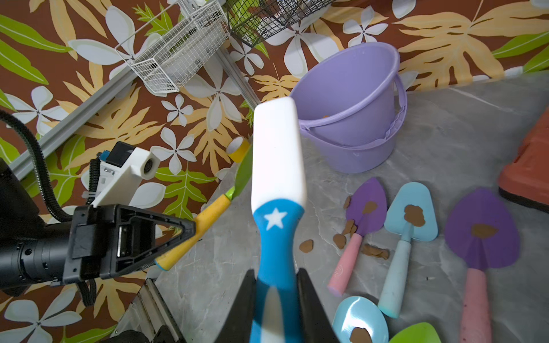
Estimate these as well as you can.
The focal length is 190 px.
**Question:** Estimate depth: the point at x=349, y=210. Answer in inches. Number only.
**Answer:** 15.3

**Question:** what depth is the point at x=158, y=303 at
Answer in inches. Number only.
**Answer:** 21.1

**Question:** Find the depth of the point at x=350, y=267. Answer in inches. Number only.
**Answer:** 12.3

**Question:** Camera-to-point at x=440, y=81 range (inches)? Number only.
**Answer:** 18.2

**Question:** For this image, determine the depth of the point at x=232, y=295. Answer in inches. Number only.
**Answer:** 16.8

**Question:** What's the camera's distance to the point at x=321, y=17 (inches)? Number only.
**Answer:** 19.1

